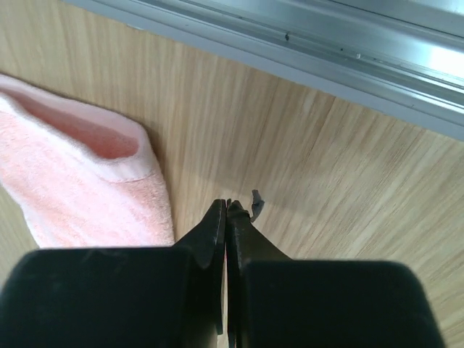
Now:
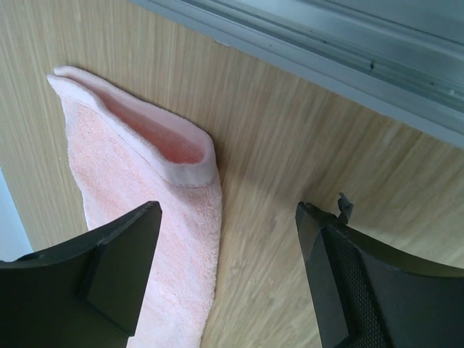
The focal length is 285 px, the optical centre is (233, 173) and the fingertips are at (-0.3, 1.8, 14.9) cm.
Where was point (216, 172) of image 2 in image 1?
[154, 161]
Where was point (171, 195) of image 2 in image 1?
[114, 192]
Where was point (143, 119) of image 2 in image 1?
[70, 118]
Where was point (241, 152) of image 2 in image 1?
[176, 138]
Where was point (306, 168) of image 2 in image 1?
[240, 145]
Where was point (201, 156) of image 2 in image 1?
[136, 148]
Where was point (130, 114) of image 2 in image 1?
[55, 114]
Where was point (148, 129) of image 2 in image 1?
[77, 127]
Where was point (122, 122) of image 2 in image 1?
[45, 123]
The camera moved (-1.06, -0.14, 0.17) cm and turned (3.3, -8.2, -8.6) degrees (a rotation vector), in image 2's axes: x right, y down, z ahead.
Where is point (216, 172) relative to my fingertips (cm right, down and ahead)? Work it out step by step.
Match in image 1: (154, 161)
Lens distortion: small
With the camera's turn undone = (154, 161) rotated by (-3.3, 8.2, 8.6) degrees = (198, 169)
Shift in x = 198 − 216 = -18 px
Pixels from centre = 198 − 233 = -35 px
Depth = (focal length × move right − pixels from centre × move ahead) / shift = (285 × (-1.06) − (-35) × 0.17) / (-18) = (-302.1 − (-5.95)) / (-18) = -296.15 / (-18) = 16.5 cm
Right of the camera = (x − centre x) × depth / focal length = (216 − 233) × 16.5 / 285 = -1.0 cm
Down from the camera = (y − centre y) × depth / focal length = (172 − 173) × 16.5 / 285 = -0.1 cm
Offset = (right, down, depth) − fingertips = (-1.0, -0.1, 16.5) − (-0.3, 1.8, 14.9) = (-0.7, -1.9, 1.6) cm
If I closed now, would that point be between the fingertips? no
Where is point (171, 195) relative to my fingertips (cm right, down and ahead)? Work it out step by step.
Match in image 1: (114, 192)
Lens distortion: small
With the camera's turn undone = (114, 192) rotated by (-3.3, 8.2, 8.6) degrees = (156, 193)
Shift in x = 156 − 171 = -15 px
Pixels from centre = 156 − 233 = -77 px
Depth = (focal length × move right − pixels from centre × move ahead) / shift = (285 × (-1.06) − (-77) × 0.17) / (-15) = (-302.1 − (-13.09)) / (-15) = -289.01 / (-15) = 19.3 cm
Right of the camera = (x − centre x) × depth / focal length = (171 − 233) × 19.3 / 285 = -4.2 cm
Down from the camera = (y − centre y) × depth / focal length = (195 − 173) × 19.3 / 285 = 1.5 cm
Offset = (right, down, depth) − fingertips = (-4.2, 1.5, 19.3) − (-0.3, 1.8, 14.9) = (-3.9, -0.3, 4.4) cm
If I closed now, would that point be between the fingertips? no
